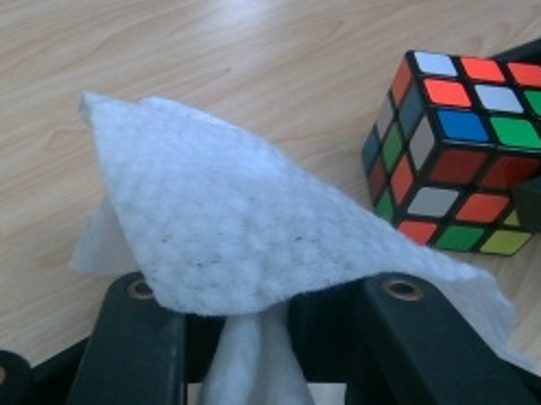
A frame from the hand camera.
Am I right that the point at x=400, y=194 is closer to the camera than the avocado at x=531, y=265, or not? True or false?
no avocado in this image
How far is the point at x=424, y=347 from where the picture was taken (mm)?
around 64 millimeters
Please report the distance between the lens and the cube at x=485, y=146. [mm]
around 163 millimeters
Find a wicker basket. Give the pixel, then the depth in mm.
can't see any wicker basket
